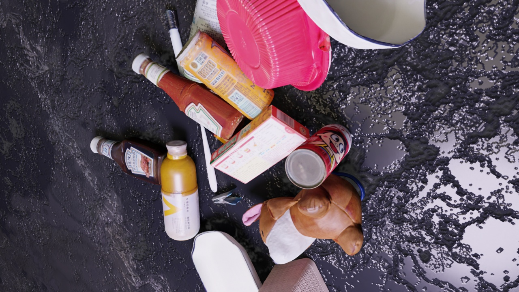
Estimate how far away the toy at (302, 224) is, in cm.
56.3
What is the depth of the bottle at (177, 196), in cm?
69.8
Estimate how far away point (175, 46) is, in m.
0.624
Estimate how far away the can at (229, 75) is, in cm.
54.8
